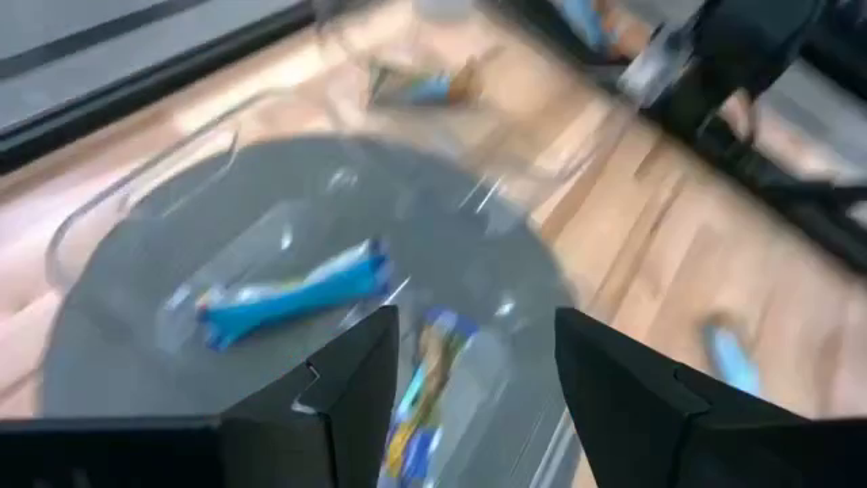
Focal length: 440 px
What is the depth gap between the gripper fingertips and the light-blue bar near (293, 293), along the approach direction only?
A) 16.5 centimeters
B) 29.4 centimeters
A

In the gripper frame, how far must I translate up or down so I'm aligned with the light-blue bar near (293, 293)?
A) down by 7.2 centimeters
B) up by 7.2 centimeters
A

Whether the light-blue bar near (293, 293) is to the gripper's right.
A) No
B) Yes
A

